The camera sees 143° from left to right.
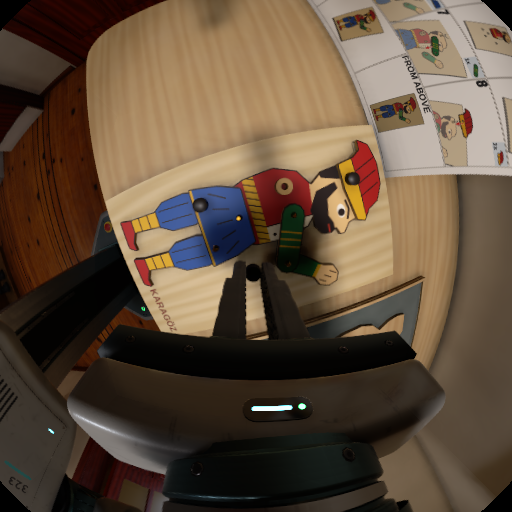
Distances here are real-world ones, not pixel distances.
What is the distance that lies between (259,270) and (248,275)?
12mm

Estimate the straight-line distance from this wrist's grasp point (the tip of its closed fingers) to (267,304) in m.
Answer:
0.072

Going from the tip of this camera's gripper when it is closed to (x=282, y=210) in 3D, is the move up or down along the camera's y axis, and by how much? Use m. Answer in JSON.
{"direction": "up", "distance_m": 0.069}

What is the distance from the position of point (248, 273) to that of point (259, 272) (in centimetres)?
1.1

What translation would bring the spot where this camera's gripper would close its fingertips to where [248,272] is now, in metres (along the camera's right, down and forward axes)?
(-0.004, -0.001, -0.010)

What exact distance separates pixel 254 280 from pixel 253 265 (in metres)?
0.015

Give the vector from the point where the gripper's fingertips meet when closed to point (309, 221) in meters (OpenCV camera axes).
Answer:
(0.066, -0.058, 0.027)

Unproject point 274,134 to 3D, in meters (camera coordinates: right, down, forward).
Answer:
(0.023, -0.149, 0.221)

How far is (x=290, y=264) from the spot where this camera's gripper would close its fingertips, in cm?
5.3

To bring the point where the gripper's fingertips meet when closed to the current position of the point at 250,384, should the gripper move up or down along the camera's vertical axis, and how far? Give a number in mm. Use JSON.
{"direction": "down", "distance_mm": 22}

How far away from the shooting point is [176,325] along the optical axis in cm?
27.8

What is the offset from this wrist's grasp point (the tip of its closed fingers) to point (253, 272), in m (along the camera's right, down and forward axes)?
(0.001, -0.001, -0.010)

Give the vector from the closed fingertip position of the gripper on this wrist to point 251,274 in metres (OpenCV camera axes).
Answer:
(-0.001, 0.001, -0.009)

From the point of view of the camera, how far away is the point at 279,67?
0.622ft

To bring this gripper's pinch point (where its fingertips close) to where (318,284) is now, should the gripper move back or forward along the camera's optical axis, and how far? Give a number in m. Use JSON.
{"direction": "forward", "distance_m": 0.059}

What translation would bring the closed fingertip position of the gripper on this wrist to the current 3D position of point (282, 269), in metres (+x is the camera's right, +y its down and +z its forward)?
(0.035, 0.000, 0.039)

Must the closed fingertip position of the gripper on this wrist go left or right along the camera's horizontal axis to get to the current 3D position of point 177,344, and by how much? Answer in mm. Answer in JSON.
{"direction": "left", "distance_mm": 26}

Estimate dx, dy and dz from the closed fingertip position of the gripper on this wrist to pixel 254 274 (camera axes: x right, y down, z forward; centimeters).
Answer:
(0.2, 0.1, -0.9)

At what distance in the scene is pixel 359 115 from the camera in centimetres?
21.2

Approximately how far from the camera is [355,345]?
0.072 meters
